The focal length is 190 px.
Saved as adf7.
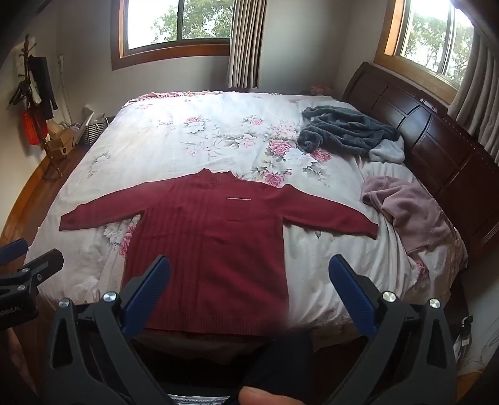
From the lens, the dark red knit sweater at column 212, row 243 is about 53.0 cm away.
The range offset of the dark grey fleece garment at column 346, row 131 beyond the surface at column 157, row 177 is 19.1 cm.
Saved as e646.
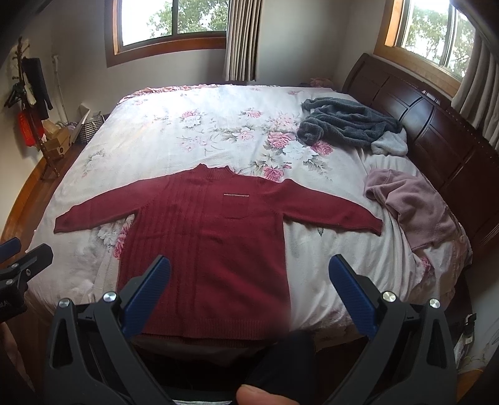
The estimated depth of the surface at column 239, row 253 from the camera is 49.4 cm.
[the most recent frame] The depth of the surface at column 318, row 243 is 52.9 cm.
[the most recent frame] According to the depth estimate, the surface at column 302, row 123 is 87.9 cm from the camera.
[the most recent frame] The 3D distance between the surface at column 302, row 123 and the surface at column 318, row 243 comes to 63.7 cm.
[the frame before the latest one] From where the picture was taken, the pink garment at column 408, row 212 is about 56.0 cm away.
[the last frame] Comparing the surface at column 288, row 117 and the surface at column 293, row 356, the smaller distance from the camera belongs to the surface at column 293, row 356.
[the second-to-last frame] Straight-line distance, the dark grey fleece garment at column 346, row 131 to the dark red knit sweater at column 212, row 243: 89.9 cm.
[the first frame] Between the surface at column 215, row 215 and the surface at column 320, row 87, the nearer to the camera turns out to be the surface at column 215, row 215.
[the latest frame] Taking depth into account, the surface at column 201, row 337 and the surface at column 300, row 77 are 229.4 cm apart.
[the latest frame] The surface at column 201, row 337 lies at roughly 34.4 cm from the camera.
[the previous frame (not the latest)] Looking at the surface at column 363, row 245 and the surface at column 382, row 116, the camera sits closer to the surface at column 363, row 245.
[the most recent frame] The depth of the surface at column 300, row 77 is 171.8 cm.
